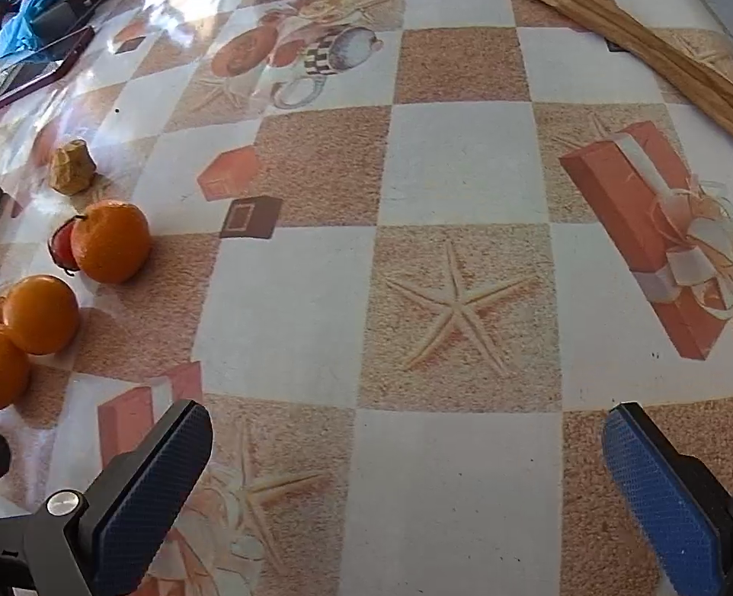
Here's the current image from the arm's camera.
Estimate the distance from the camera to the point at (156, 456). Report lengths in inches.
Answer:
Along the camera's viewing axis, the point at (156, 456) is 3.4 inches out.
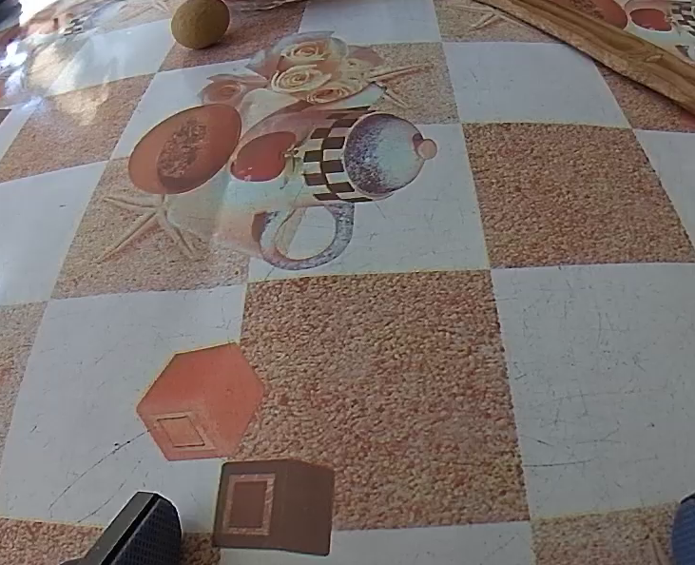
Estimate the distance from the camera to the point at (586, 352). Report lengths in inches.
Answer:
Along the camera's viewing axis, the point at (586, 352) is 5.1 inches out.
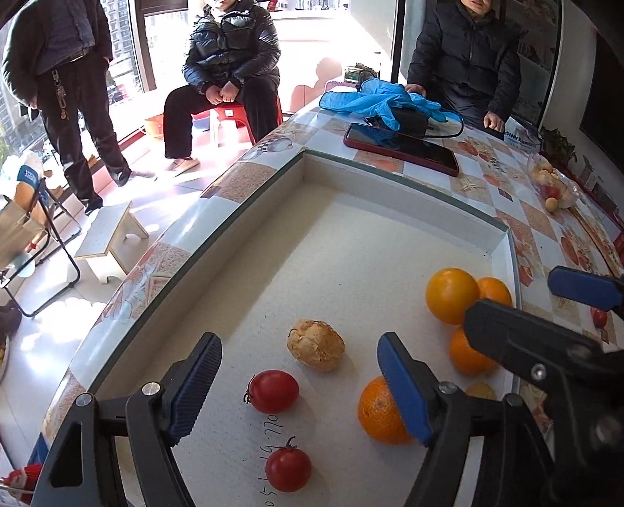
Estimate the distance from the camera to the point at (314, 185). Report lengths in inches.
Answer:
Along the camera's viewing axis, the point at (314, 185) is 9.7 inches out.
